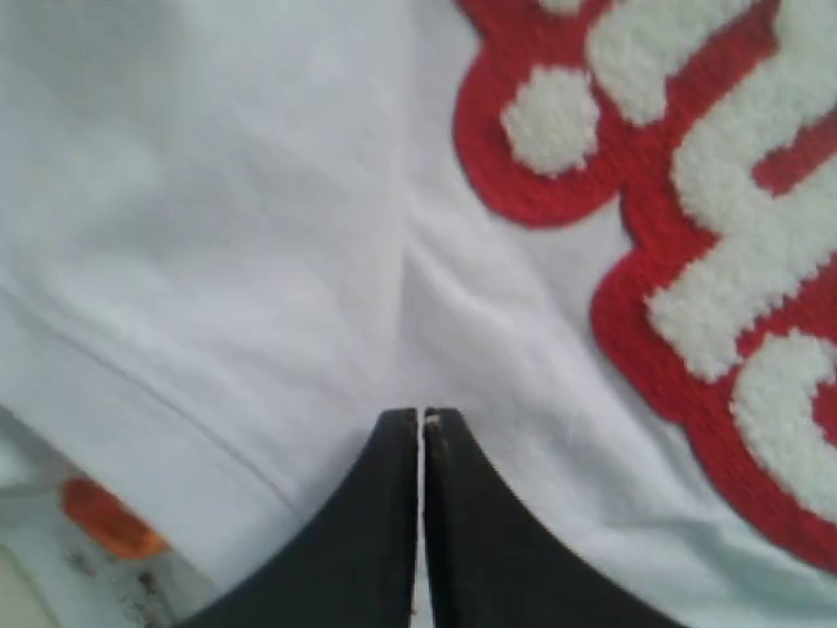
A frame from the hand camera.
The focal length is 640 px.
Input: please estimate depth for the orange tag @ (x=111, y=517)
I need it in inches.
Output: 5.9 in
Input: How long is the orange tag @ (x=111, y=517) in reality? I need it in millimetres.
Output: 26 mm
